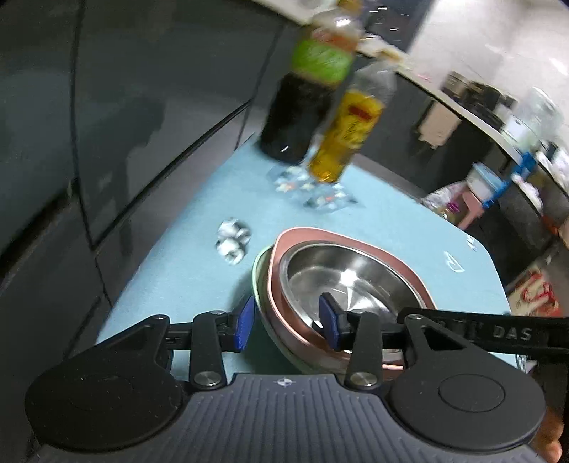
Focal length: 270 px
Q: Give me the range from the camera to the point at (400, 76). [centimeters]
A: The point at (400, 76) sits about 126.4cm away.
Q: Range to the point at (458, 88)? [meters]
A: Close to 1.340m.
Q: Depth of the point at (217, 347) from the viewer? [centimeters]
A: Somewhere near 7.7cm.
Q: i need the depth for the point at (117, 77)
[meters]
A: Somewhere near 0.186m.
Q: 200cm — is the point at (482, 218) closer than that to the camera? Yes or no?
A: yes
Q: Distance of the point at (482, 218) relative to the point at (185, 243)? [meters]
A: Estimated: 1.337m.
